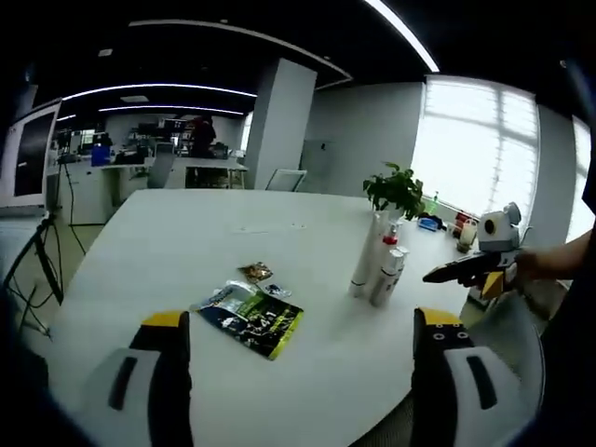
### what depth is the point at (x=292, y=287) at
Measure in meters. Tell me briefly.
The point at (x=292, y=287) is at a depth of 0.393 m.

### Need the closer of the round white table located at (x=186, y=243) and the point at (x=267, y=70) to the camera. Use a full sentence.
Out of the round white table located at (x=186, y=243) and the point at (x=267, y=70), closest to the camera is the round white table located at (x=186, y=243).

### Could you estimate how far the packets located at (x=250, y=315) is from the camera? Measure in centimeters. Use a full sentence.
Seen from the camera, the packets located at (x=250, y=315) lies at a depth of 29.0 cm.

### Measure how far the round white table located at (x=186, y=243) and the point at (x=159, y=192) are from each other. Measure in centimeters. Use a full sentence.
The distance from the round white table located at (x=186, y=243) to the point at (x=159, y=192) is 61.6 cm.

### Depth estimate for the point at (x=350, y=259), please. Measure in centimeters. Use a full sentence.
In camera coordinates, the point at (x=350, y=259) has a depth of 56.1 cm.

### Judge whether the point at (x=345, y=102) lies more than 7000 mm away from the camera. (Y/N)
N

